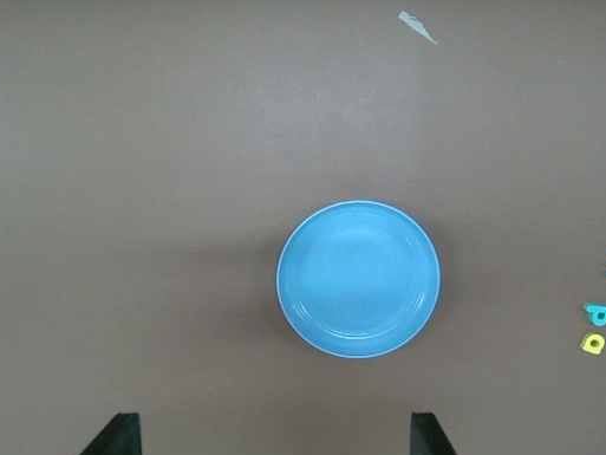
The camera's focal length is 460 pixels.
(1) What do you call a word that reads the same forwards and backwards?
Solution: A word that reads the same in both directions is called a palindrome.
(2) Please give distance of the spot at <236, 426> from the blue plate @ <358, 278>. I need it in inches. Roughly is fine.
Solution: 10
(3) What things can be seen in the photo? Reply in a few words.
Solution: A plate, two letter-shaped pieces, a pale scrap, gripper tips
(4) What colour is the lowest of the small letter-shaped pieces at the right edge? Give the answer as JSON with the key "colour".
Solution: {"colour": "yellow"}
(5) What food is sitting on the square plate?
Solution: The plate is round rather than square, and there is no food on it.
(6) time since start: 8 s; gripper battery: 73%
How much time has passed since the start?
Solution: 8 seconds have passed since the start.
